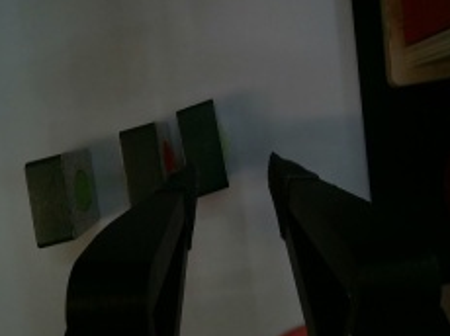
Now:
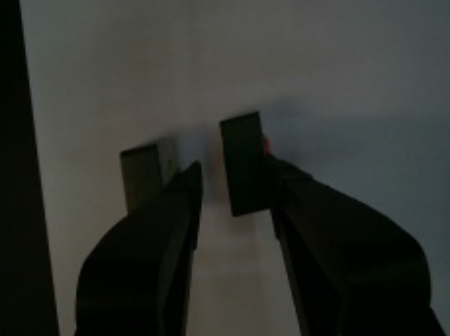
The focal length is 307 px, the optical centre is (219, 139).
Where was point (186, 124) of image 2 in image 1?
[100, 134]
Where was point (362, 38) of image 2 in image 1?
[258, 48]
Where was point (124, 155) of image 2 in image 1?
[28, 166]
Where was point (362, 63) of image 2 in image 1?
[259, 71]
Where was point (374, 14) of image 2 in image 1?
[267, 27]
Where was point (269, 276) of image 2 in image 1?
hidden
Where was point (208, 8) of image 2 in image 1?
[117, 25]
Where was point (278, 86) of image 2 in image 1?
[184, 95]
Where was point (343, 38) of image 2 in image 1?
[241, 48]
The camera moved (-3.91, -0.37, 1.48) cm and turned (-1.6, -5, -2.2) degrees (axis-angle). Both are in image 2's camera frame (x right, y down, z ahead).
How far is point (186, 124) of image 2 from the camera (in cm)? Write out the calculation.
Match in image 1: (100, 134)
Lens distortion: small
Without the rotation = (100, 134) rotated by (1.6, 5, 2.2) degrees = (130, 122)
Disparity in x = 130 - 186 = -56 px
Pixels from centre = 130 - 219 = -89 px
Depth = (focal length * move right - pixels from centre * move ahead) / disparity = (307 * (-3.91) - (-89) * 1.48) / (-56) = (-1200.37 - (-131.72)) / (-56) = -1068.65 / (-56) = 19.1 cm
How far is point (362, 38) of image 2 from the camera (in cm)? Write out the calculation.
Match in image 1: (258, 48)
Lens distortion: small, but non-square pixels can throw off triangulation
Depth by eye: about 17.5 cm
